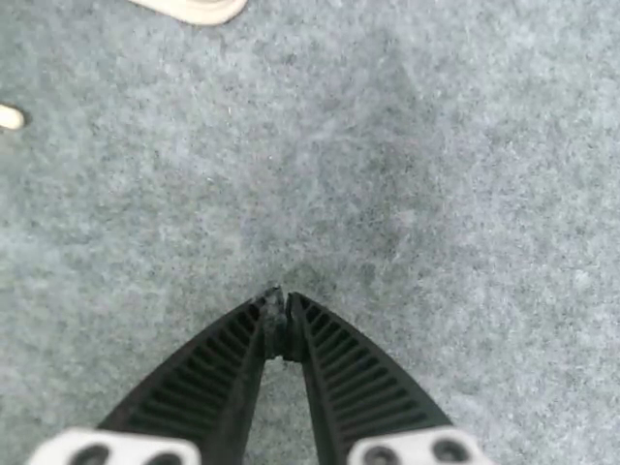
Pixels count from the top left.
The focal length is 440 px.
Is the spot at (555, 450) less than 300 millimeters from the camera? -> yes
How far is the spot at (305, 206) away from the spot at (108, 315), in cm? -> 7.0 centimeters
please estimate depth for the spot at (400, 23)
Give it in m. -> 0.171 meters
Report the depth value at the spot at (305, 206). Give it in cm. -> 15.1 centimeters
